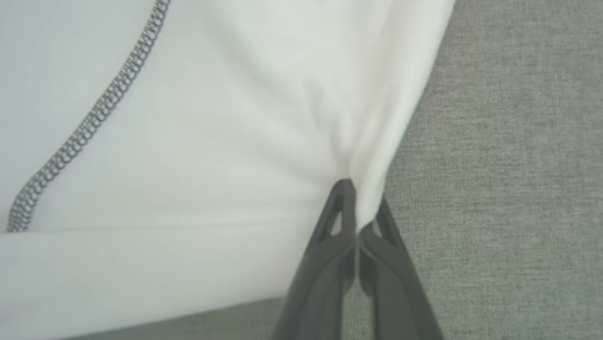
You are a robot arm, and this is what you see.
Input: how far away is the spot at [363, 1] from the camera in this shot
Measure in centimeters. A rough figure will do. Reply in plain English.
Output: The distance from the camera to the spot at [363, 1] is 14 centimeters.
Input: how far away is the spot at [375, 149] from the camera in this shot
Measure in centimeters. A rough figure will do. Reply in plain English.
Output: The distance from the camera to the spot at [375, 149] is 12 centimeters.
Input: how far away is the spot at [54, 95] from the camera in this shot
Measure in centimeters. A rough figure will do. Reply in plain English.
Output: The distance from the camera to the spot at [54, 95] is 16 centimeters.
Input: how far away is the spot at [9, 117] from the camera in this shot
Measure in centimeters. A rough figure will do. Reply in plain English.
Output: The distance from the camera to the spot at [9, 117] is 16 centimeters.
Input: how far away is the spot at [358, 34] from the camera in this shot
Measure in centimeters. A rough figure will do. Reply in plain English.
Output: The distance from the camera to the spot at [358, 34] is 14 centimeters.
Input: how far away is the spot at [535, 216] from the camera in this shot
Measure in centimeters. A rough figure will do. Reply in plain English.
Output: The distance from the camera to the spot at [535, 216] is 12 centimeters.
